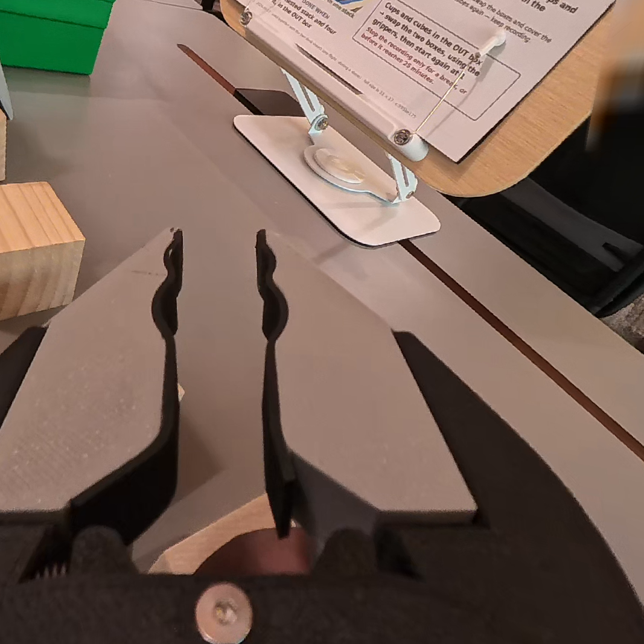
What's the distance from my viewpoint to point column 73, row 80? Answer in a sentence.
Looking through the camera, point column 73, row 80 is about 42.5 centimetres away.
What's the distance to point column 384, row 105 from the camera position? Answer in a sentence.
The distance from the camera to point column 384, row 105 is 37.9 centimetres.
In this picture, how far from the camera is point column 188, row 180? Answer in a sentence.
From the lens, point column 188, row 180 is about 40.3 centimetres away.
